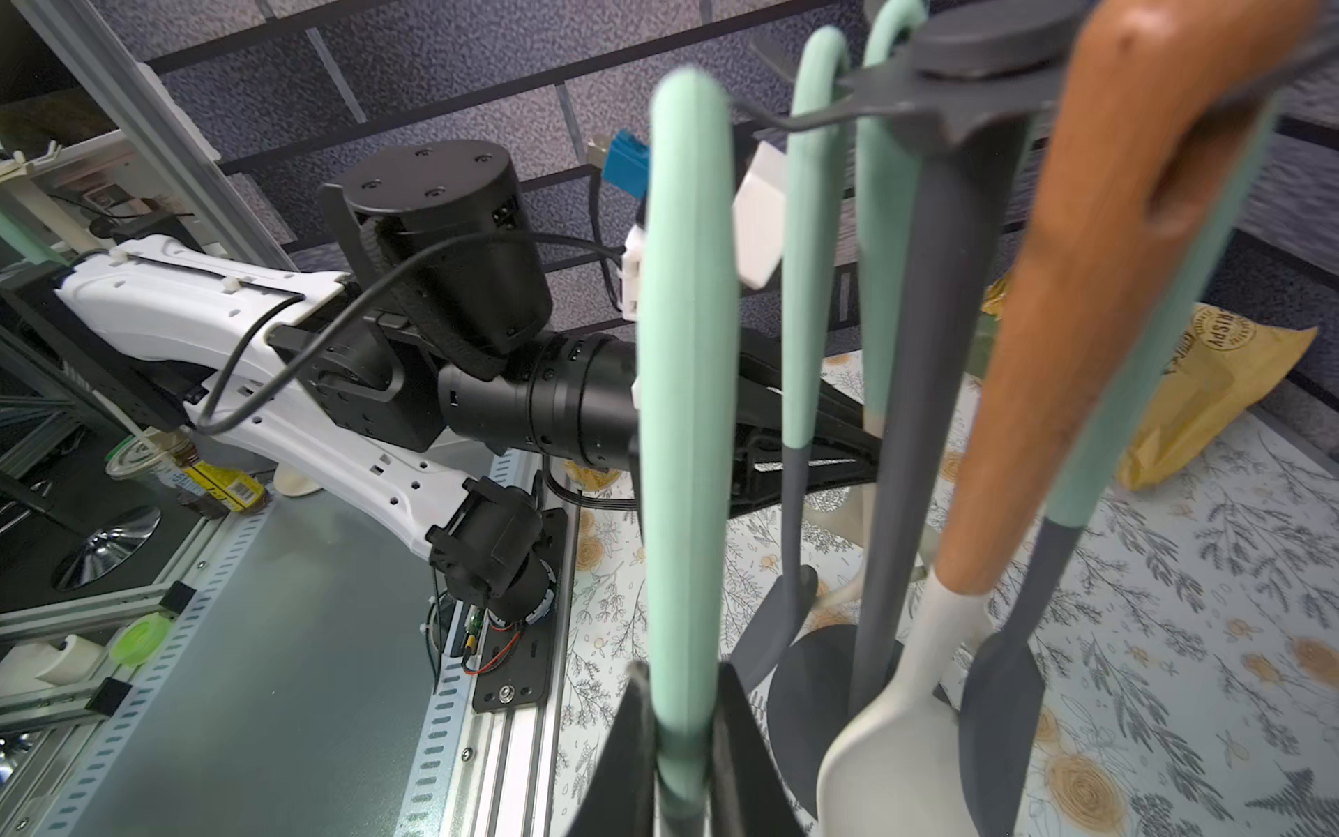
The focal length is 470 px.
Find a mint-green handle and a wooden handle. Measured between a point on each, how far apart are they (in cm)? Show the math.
Mint-green handle: pixel (690, 286), depth ≈ 5.0 cm
Wooden handle: pixel (1141, 161), depth ≈ 5.6 cm
Difference in the image plane ≈ 5.6 cm
Depth difference = 5.6 - 5.0 = 0.6 cm
Distance = sqrt(difference in the image plane^2 + depth difference^2) = sqrt(5.6^2 + 0.6^2) = 5.6 cm
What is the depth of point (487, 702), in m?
0.422
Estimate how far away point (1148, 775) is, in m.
0.310
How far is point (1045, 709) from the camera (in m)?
0.344
